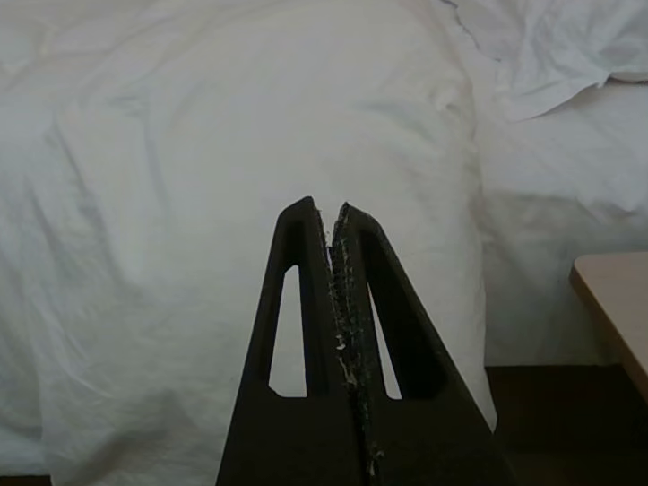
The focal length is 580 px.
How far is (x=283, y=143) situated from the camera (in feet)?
1.57

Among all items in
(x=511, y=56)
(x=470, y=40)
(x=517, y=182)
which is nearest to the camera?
(x=517, y=182)

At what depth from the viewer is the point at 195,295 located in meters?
0.45

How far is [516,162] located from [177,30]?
0.37 meters

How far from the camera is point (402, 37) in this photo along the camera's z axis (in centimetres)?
54.7

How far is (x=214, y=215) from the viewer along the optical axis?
0.46 m

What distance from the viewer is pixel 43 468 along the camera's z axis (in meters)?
0.61

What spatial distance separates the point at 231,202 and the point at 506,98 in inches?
13.12

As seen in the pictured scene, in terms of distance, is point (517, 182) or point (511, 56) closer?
point (517, 182)

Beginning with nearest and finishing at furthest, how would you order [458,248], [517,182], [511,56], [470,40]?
[458,248] < [517,182] < [511,56] < [470,40]

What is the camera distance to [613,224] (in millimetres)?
552

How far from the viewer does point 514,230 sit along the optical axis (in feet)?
1.83

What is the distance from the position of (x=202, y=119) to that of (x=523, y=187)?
0.30 meters

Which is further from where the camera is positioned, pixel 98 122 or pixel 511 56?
pixel 511 56

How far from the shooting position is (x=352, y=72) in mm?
519

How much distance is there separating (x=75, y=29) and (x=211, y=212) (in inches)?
18.86

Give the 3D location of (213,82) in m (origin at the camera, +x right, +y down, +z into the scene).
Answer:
(-0.102, -0.147, 0.526)

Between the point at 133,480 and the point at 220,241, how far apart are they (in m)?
0.25

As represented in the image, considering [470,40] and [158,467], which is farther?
[470,40]

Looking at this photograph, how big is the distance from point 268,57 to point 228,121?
0.09m

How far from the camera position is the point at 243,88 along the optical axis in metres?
0.52

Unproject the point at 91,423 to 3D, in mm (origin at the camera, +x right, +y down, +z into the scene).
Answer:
(-199, 154, 483)

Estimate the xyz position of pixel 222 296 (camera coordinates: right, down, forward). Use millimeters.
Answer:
(-79, 41, 443)
